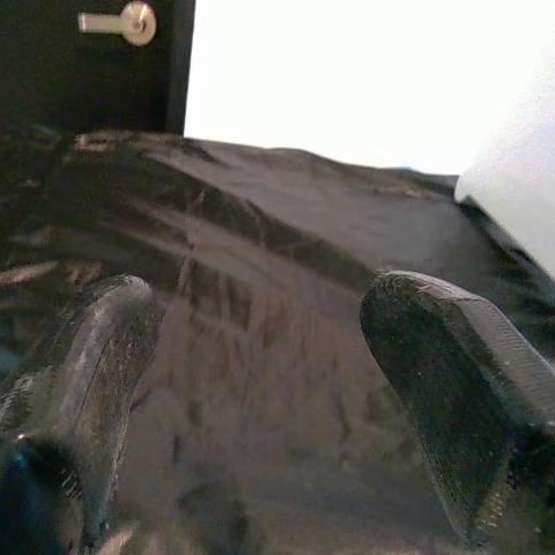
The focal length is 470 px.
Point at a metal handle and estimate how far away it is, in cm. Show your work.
Position in the image: (134, 23)
Edge pixels: (79, 23), (156, 23)
Span in pixels = 156 - 79 = 77 px
True span ≈ 11.9 cm
Depth = focal length · true span / span in pixels = 470 · 11.9 / 77 = 72.6 cm
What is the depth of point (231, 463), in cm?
21.2
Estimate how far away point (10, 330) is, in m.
0.267
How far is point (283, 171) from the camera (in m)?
0.606
